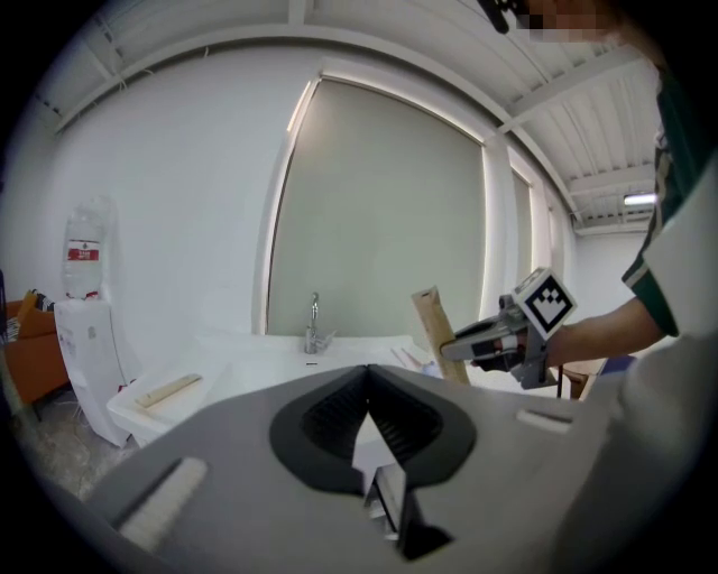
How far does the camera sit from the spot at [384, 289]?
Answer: It's 95.1 centimeters away.
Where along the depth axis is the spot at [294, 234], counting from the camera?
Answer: Depth: 79.3 centimeters.
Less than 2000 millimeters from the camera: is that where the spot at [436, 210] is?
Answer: Yes
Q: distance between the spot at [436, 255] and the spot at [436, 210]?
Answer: It's about 30.9 centimeters.
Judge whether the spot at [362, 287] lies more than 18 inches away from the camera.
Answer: Yes
